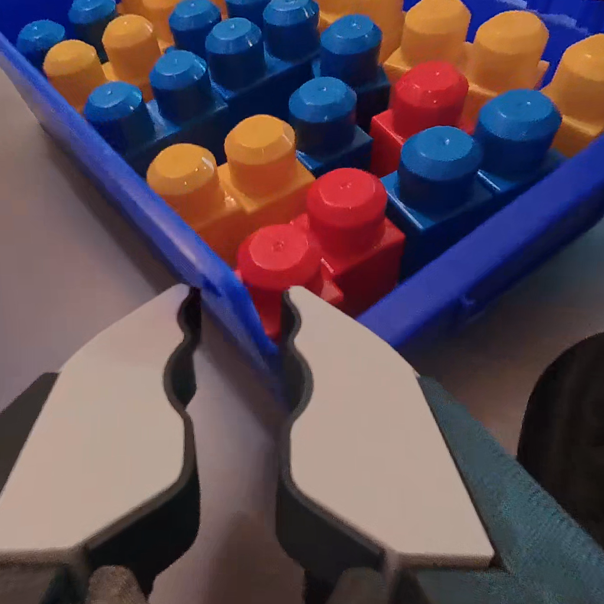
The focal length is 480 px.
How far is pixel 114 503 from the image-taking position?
64mm

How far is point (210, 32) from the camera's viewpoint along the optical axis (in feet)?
0.730

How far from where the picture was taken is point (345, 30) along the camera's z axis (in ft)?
0.712

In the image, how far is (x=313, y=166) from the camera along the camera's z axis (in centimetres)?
19.9

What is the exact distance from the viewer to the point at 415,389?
9.3cm

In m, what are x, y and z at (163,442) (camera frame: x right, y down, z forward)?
(-0.023, 0.023, 0.075)

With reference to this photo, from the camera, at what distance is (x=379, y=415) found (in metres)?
0.086

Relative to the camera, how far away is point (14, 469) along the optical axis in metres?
0.066

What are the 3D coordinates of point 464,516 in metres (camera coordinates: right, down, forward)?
(0.022, 0.031, 0.069)

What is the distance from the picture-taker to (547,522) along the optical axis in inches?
2.78

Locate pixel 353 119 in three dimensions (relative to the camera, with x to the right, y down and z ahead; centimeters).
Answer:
(1.8, -7.2, 19.8)

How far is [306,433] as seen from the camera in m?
0.080
